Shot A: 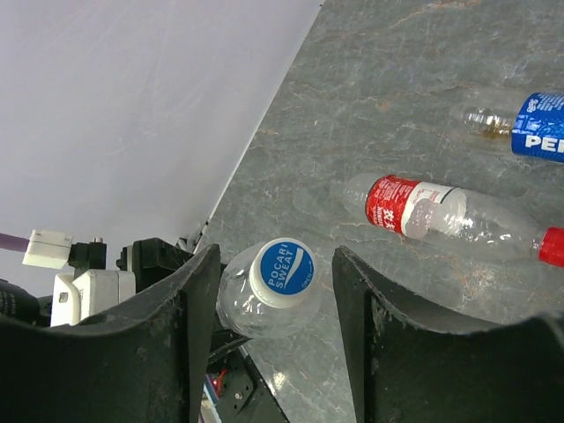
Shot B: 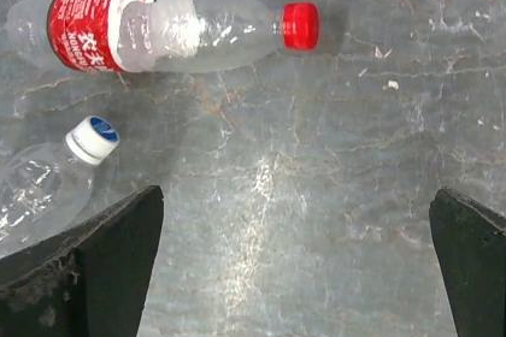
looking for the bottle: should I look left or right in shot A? right
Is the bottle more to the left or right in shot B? left
